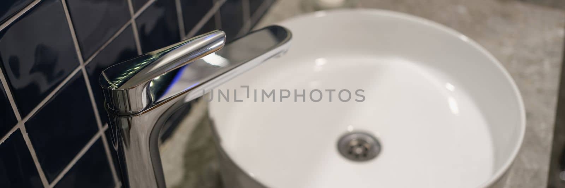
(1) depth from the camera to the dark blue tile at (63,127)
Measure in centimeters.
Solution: 82.1 cm
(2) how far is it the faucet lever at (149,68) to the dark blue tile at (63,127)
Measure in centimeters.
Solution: 19.4 cm
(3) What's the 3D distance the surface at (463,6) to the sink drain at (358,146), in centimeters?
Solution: 45.9 cm
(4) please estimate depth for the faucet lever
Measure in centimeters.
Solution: 68.2 cm
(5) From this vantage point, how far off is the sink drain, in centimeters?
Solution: 103.2 cm
